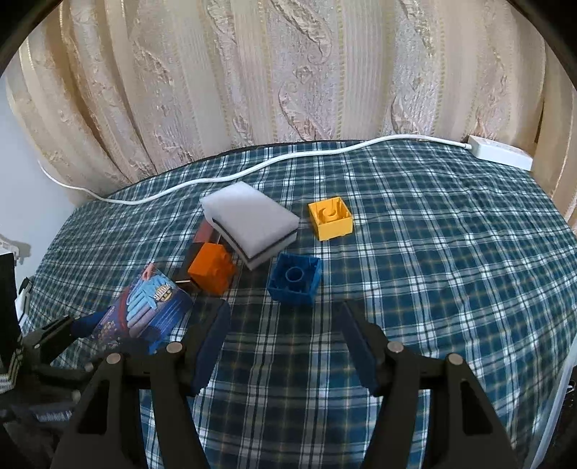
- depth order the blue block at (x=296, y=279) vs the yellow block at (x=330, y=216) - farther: The yellow block
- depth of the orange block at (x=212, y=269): 6 inches
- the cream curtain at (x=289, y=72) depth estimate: 10 inches
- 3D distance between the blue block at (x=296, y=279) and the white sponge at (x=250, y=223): 2 inches
